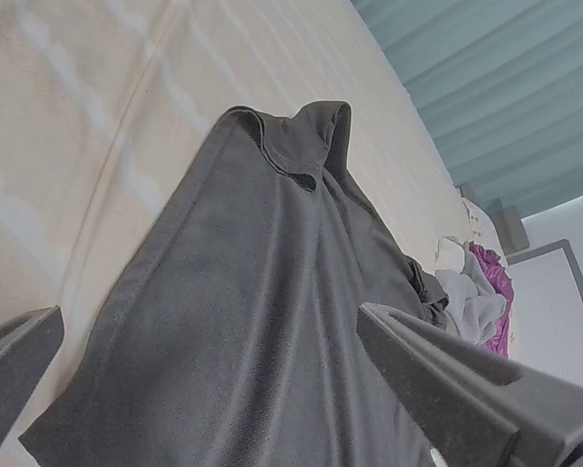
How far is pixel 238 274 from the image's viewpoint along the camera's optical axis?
0.209m

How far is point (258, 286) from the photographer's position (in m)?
0.222

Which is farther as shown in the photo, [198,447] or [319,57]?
[319,57]

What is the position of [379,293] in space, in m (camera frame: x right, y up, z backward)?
(0.103, -0.071, -0.386)

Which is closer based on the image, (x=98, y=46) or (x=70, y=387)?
(x=70, y=387)

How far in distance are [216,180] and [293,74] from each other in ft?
0.766

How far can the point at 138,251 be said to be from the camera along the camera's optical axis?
155 mm

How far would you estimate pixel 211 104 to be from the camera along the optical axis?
0.233 metres

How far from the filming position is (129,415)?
13.3 cm

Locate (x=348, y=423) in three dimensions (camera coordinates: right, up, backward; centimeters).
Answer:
(5.4, -16.2, -26.8)

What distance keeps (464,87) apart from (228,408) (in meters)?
1.725

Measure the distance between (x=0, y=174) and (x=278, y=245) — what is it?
7.54 inches

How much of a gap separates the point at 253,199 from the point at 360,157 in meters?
0.282

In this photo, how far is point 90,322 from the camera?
0.132 metres

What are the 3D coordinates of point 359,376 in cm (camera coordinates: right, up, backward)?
(6.5, -13.2, -30.0)

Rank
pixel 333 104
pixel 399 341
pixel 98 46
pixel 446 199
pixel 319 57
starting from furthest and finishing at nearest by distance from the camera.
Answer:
pixel 446 199, pixel 319 57, pixel 333 104, pixel 98 46, pixel 399 341

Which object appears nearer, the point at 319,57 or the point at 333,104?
the point at 333,104

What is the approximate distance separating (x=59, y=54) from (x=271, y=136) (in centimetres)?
18.0

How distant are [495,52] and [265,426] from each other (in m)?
1.729

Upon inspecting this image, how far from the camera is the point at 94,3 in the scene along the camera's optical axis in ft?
0.501

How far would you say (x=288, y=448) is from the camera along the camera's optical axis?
21.5cm

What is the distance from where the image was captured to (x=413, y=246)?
57.7 centimetres

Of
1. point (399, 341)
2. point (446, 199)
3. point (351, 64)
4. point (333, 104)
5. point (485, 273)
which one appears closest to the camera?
point (399, 341)
